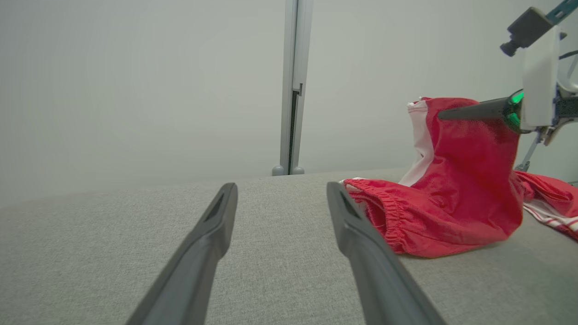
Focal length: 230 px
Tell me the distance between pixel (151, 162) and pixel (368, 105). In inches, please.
Around 28.0 inches
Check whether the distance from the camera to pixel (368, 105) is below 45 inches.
Yes
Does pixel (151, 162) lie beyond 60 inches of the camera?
No
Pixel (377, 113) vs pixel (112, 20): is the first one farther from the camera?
Yes
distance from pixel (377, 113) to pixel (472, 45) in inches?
Around 14.6 inches
